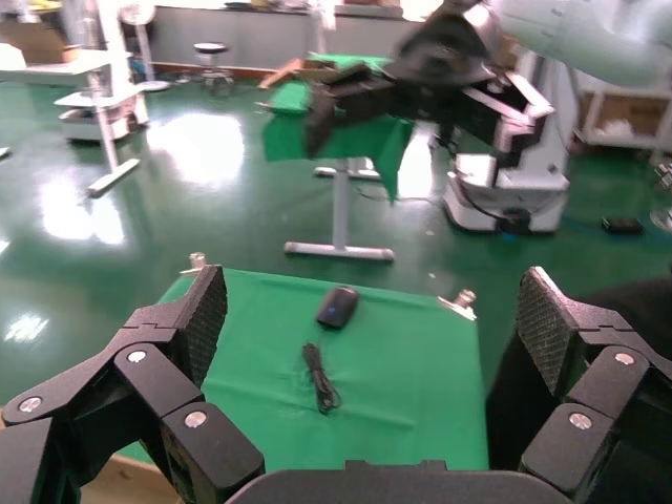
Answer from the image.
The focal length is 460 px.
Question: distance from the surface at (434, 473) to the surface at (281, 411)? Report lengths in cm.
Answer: 63.7

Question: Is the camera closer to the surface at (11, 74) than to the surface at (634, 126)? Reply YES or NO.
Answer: YES

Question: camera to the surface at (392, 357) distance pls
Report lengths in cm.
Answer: 77.0

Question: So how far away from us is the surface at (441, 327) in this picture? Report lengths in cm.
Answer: 84.1

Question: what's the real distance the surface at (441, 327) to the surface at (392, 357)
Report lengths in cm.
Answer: 12.9

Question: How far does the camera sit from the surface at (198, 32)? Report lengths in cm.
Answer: 501.7

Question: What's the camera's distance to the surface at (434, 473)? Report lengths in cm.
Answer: 7.1

